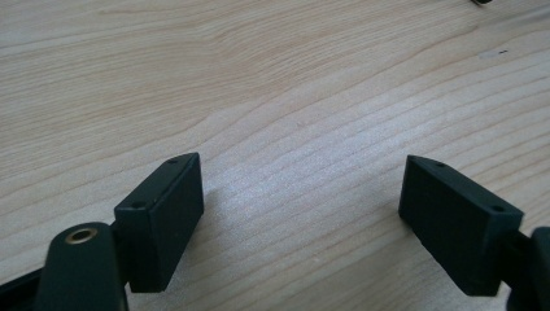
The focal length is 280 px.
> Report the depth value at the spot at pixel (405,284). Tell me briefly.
Around 4.0 inches.
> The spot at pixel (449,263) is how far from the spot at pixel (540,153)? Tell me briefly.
Best guess: 3.8 inches.
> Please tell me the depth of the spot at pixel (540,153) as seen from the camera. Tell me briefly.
Roughly 5.0 inches.
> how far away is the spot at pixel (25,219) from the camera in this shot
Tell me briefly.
4.2 inches from the camera.
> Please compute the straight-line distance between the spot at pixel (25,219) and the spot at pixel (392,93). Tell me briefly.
Approximately 6.6 inches.
